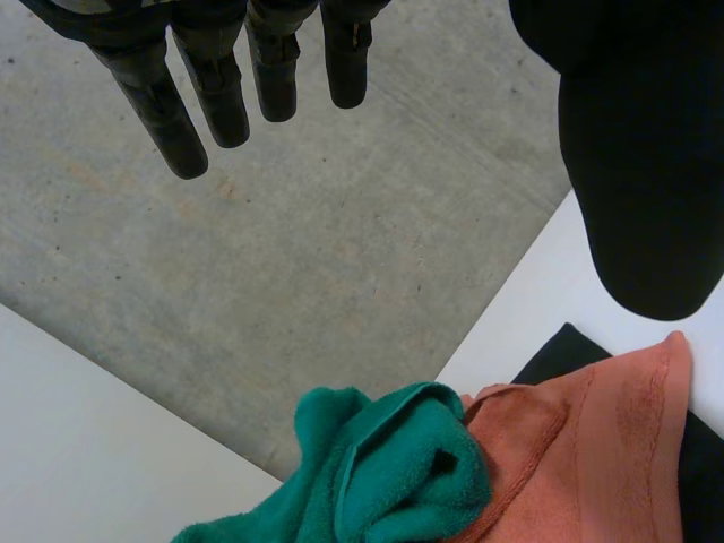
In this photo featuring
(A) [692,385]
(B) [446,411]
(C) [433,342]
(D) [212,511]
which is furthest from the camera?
(C) [433,342]

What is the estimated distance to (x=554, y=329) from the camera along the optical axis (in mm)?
448

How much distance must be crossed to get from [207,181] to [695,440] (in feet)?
1.974

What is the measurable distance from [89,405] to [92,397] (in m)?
0.012

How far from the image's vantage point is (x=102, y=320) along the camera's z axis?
2.111ft

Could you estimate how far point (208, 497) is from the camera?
0.564m

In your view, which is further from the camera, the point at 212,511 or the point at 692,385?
the point at 212,511

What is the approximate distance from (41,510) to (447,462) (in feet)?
1.473

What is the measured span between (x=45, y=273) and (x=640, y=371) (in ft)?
2.393

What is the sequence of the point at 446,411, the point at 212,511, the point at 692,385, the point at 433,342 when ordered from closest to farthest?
the point at 692,385, the point at 446,411, the point at 212,511, the point at 433,342

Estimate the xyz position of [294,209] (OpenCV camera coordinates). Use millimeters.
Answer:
(-98, -94, 636)

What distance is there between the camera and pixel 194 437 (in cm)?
63.4

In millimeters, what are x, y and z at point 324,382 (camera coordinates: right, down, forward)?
(-58, 161, 665)

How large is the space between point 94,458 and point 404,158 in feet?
1.822

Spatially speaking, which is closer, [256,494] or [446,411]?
[446,411]

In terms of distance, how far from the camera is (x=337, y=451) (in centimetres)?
36.4

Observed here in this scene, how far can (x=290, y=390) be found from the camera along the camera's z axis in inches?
26.15

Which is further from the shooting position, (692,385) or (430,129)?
(430,129)

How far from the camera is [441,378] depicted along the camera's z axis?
648 millimetres

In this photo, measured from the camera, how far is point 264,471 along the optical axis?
2.183ft

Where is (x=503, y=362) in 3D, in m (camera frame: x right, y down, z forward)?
(0.161, 0.100, 0.507)

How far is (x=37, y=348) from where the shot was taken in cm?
60.1

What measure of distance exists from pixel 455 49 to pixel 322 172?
25.4 cm
